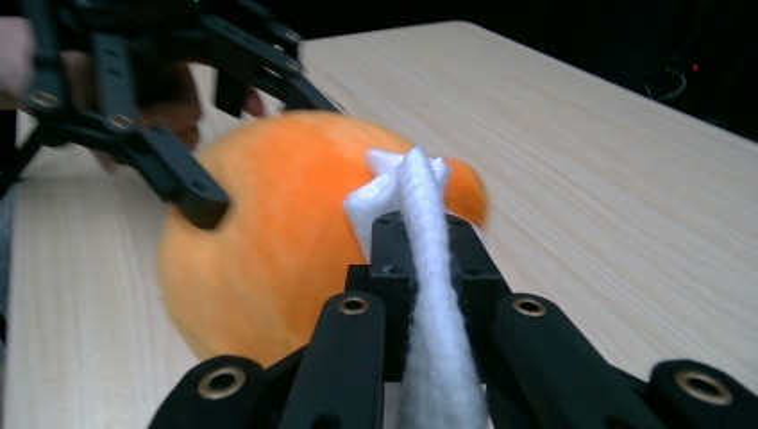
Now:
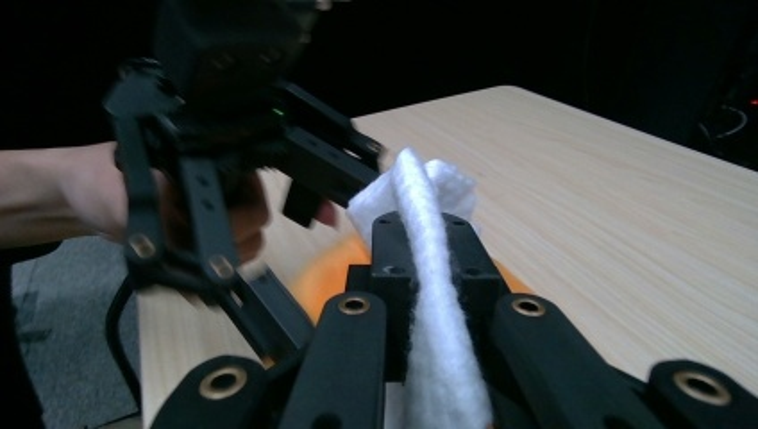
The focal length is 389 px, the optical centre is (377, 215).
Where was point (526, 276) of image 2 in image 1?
hidden
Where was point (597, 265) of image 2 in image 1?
[534, 196]
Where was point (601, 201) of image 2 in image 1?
[544, 136]
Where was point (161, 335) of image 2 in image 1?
[37, 259]
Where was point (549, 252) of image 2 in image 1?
[487, 183]
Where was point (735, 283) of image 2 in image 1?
[660, 216]
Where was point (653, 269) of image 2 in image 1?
[587, 201]
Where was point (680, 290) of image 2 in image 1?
[610, 221]
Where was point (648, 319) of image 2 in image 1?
[576, 247]
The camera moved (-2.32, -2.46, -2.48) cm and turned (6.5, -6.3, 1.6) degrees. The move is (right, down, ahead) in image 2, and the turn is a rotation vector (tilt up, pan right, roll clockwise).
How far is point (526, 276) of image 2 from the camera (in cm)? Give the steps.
Same point in image 1: hidden, so can't triangulate
Depth by eye: about 29.9 cm
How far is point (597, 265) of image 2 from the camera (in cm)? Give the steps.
Same point in image 1: (534, 196)
Lens distortion: small
With the camera's turn undone = (534, 196) rotated by (-6.5, 6.3, -1.6) degrees = (586, 235)
Disparity in y = 235 - 265 = -30 px
Pixels from centre = 235 - 215 = 20 px
Depth = (focal length * move down - pixels from centre * move ahead) / disparity = (389 * (-2.46) - 20 * (-2.48)) / (-30) = (-956.94 - (-49.6)) / (-30) = -907.34 / (-30) = 30.2 cm
